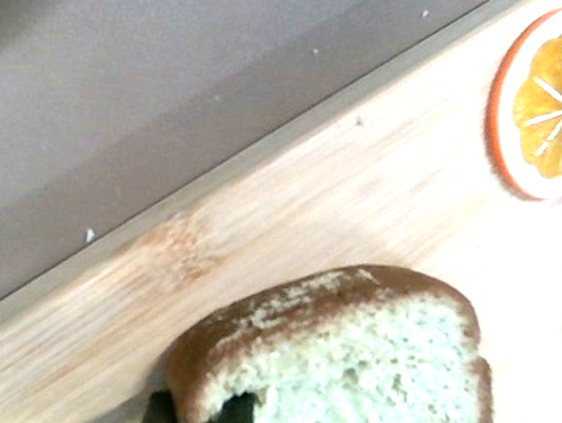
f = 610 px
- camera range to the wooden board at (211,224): 153 millimeters.
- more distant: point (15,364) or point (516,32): Point (516,32).
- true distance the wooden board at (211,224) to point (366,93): 56 millimeters.
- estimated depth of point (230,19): 155 millimeters.
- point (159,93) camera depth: 152 millimeters.
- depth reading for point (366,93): 169 millimeters.
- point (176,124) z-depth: 156 millimeters.
